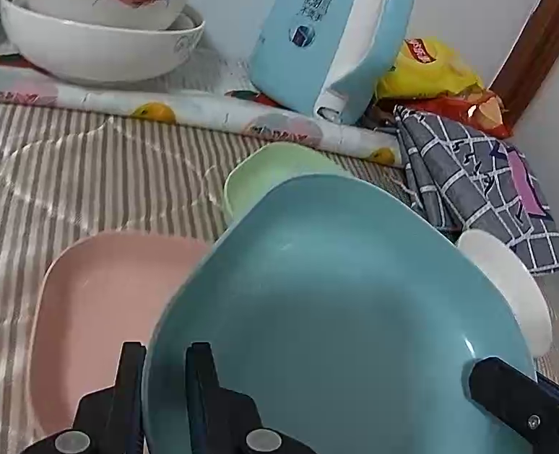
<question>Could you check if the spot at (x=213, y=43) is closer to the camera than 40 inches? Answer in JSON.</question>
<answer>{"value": true}</answer>
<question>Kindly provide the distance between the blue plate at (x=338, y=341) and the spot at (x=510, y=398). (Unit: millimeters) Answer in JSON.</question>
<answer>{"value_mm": 73}</answer>
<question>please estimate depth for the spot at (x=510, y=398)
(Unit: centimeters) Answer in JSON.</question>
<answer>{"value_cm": 14.4}</answer>
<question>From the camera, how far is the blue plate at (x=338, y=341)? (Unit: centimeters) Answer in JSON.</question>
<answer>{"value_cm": 15.8}</answer>
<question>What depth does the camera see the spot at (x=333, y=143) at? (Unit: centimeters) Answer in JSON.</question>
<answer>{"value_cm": 43.9}</answer>
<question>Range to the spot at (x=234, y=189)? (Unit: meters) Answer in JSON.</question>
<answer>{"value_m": 0.323}</answer>
